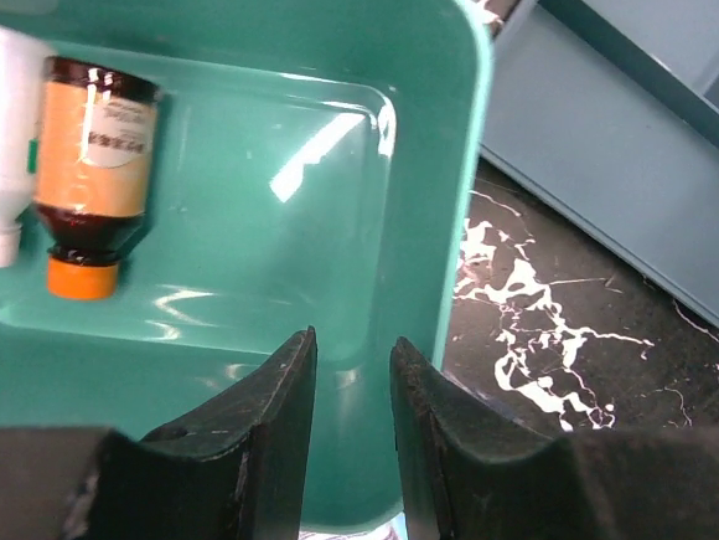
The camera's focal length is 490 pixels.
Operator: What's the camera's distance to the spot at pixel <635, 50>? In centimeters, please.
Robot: 22.3
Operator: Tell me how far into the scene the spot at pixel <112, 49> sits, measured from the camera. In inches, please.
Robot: 8.8
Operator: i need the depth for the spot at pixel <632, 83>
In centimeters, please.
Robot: 24.2
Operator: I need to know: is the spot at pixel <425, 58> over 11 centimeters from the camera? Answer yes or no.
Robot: Yes
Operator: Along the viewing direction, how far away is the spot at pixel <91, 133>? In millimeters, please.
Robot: 192
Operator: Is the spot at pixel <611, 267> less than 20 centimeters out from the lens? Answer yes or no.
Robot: No
